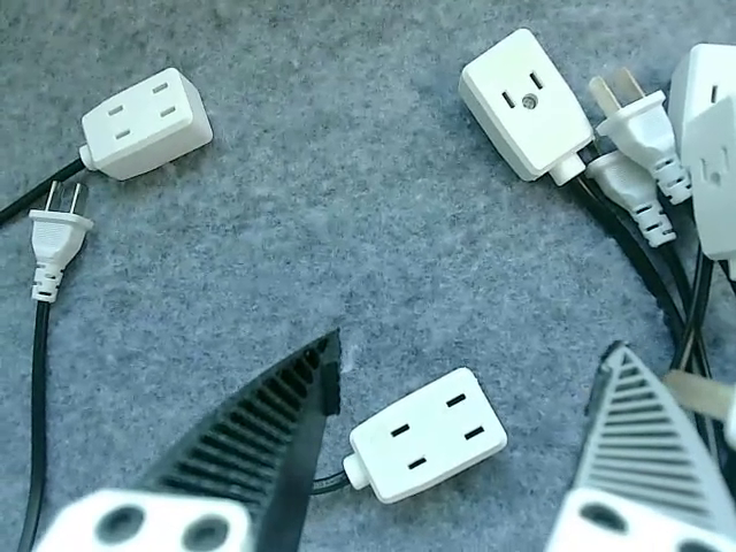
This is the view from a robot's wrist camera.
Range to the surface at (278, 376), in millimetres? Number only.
110
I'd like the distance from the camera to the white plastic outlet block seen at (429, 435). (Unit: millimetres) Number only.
172
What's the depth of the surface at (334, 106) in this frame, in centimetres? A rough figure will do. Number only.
22
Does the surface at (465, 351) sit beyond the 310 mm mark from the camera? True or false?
false
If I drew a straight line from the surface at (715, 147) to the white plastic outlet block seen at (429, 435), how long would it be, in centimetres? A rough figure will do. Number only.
12
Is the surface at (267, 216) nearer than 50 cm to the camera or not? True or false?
true
